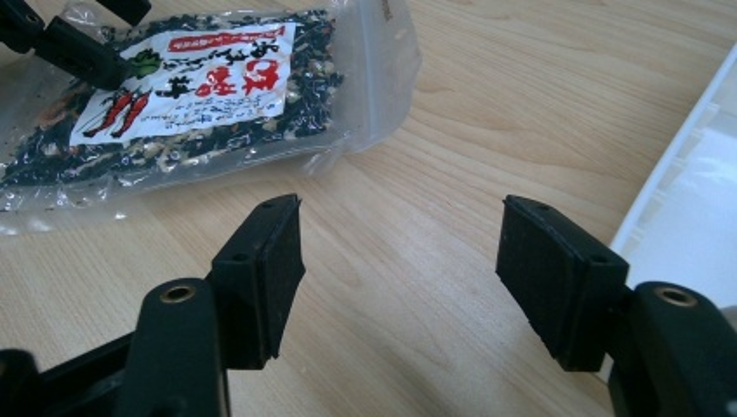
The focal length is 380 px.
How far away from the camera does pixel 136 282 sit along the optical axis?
0.546 ft

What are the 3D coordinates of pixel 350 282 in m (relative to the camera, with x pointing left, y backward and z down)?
(0.008, -0.164, 0.032)

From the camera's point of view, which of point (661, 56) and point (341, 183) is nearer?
point (341, 183)

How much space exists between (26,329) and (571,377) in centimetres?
21.9

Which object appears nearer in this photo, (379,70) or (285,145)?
(285,145)

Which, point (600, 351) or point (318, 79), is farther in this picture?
point (318, 79)

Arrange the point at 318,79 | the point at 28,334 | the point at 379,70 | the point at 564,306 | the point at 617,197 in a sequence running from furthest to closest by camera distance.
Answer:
the point at 379,70 → the point at 318,79 → the point at 617,197 → the point at 28,334 → the point at 564,306

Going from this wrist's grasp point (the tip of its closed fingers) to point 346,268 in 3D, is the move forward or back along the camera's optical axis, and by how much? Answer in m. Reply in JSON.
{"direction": "forward", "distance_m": 0.055}

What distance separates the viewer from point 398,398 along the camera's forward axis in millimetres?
139

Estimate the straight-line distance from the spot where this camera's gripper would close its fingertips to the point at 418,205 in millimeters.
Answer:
75

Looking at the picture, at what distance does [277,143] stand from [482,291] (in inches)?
4.59

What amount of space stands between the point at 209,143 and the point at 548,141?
17.8cm

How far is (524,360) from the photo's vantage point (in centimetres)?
14.5

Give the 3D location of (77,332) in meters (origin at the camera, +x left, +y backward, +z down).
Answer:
(0.120, -0.155, 0.051)

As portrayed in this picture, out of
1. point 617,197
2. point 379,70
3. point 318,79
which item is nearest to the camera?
point 617,197

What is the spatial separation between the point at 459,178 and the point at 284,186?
3.54 inches

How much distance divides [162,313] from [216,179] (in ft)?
0.483

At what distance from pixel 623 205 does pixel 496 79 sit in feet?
0.346

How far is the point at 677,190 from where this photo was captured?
0.180 metres

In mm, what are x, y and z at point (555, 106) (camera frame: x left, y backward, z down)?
(-110, -220, -59)

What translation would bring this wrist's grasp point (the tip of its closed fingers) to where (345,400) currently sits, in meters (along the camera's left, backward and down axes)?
(0.017, -0.026, 0.064)

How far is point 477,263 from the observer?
168 millimetres

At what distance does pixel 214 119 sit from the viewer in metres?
0.196

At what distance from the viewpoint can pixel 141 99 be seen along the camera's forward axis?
209 mm

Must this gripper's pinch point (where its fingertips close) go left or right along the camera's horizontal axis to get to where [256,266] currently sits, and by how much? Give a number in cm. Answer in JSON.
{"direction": "left", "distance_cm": 3.0}

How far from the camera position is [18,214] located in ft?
0.619

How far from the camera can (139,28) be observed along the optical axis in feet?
0.832
